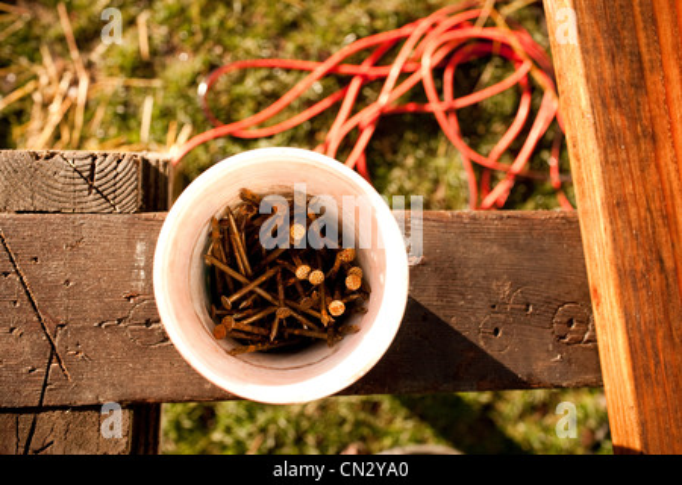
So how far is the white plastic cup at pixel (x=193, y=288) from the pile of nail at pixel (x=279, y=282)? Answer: 4.3 cm
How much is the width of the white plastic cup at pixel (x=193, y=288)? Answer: 11.2 cm
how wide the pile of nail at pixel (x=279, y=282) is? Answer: 8.6 cm
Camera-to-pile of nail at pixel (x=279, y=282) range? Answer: 34.7 cm
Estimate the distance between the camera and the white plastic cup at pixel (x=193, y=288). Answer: 32.7 cm
